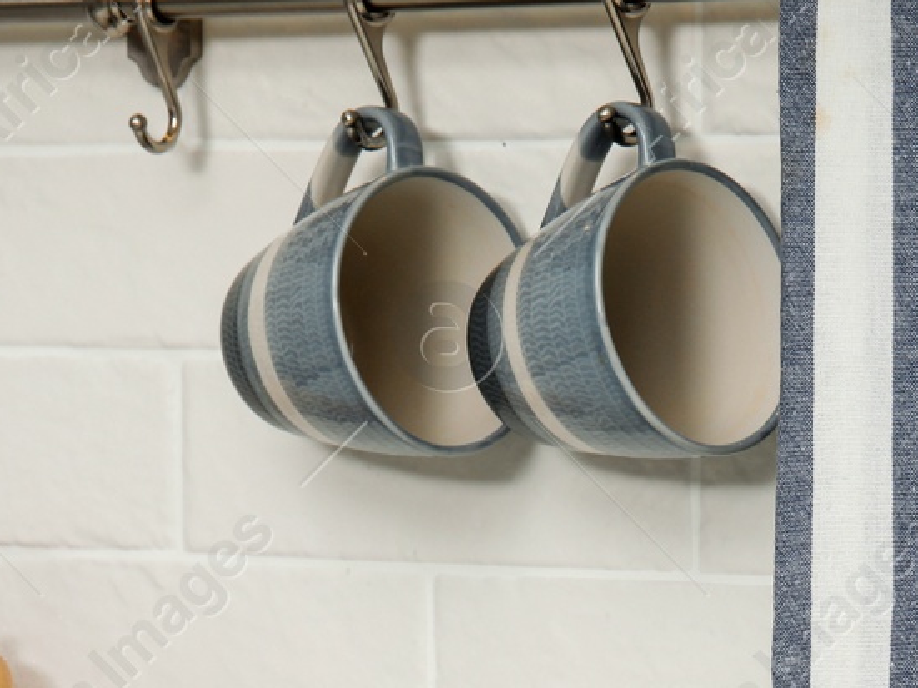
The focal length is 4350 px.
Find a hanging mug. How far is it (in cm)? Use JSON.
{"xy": [635, 307], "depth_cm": 147.7}
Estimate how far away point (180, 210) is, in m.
1.572
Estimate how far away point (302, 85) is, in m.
1.549
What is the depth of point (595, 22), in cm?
150.0
